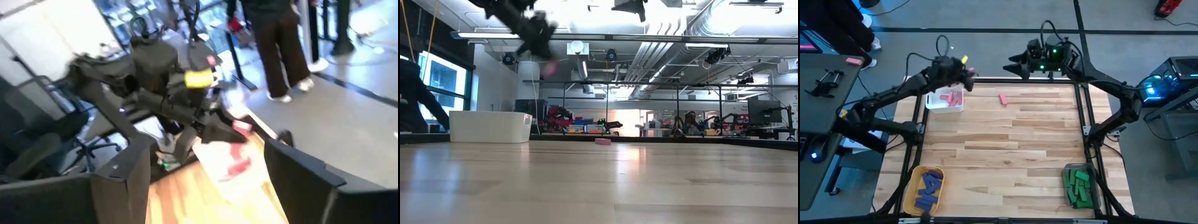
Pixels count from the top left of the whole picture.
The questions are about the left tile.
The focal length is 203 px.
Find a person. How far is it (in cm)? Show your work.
Position in the image: (280, 43)
Endpoints: (259, 52), (299, 41)
Span in pixels = sqrt((299 - 259)^2 + (52 - 41)^2) = 41 px
Real span: about 36.2 cm
Depth = focal length * real span / span in pixels = 203 * 36.2 / 41 = 179.2 cm
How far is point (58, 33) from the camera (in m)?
2.60
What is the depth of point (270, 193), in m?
0.51
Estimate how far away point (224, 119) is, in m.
0.35
